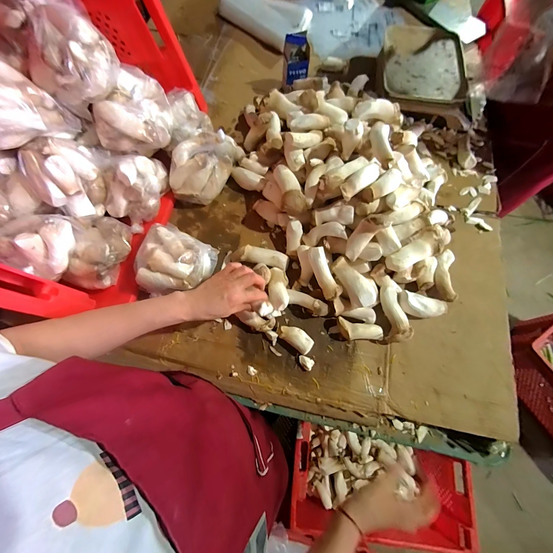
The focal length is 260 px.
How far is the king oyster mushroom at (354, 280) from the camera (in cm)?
52.8
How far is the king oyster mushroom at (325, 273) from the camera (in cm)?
52.3
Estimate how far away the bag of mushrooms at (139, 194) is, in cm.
56.3
